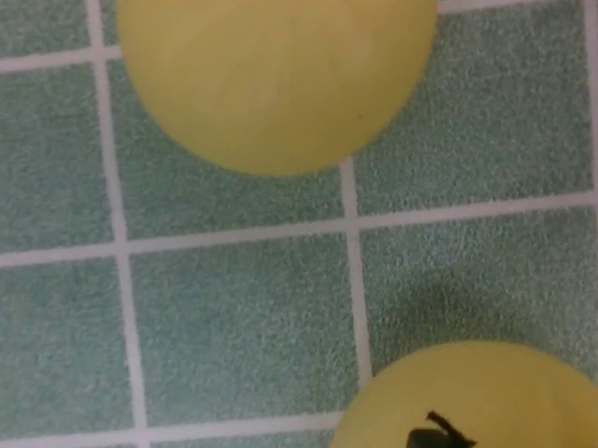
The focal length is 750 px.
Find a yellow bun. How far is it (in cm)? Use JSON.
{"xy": [275, 73], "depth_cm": 11.7}
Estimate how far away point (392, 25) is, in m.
0.117
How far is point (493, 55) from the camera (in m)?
0.143
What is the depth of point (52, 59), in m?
0.151
